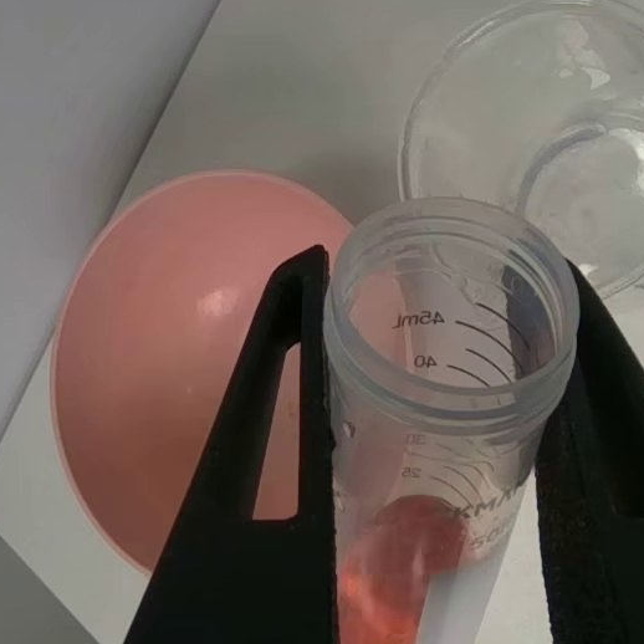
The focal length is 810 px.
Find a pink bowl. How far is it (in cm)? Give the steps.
Pixel: (188, 254)
Endpoints: (75, 489), (259, 173)
Apparent size = √((259 - 75)² + (489 - 173)²) = 366 px
Real size ≈ 13.9 cm
Depth = focal length · real size / apparent size = 810 · 13.9 / 366 = 30.8 cm
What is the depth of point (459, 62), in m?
0.22
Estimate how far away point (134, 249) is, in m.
0.31
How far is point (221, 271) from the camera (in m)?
0.33
